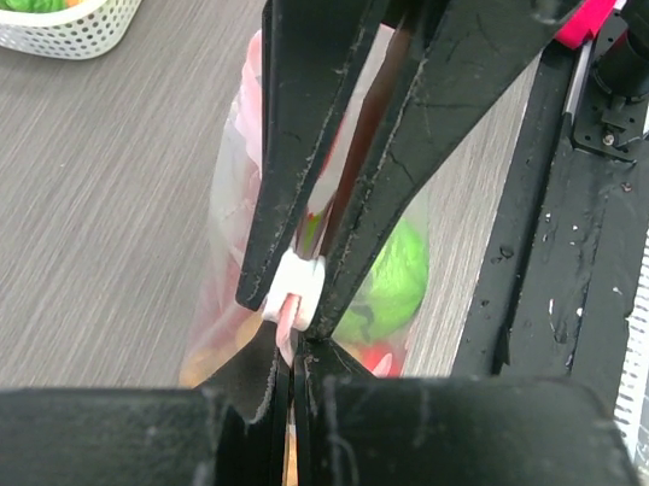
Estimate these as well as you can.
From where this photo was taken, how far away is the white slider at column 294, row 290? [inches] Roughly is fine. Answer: 4 in
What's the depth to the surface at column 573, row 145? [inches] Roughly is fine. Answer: 20 in
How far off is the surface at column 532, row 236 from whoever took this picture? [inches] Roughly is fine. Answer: 19 in
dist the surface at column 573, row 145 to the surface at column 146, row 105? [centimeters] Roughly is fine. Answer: 46 cm
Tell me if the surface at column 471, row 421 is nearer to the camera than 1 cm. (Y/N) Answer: N
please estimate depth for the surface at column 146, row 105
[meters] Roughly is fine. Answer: 0.51 m
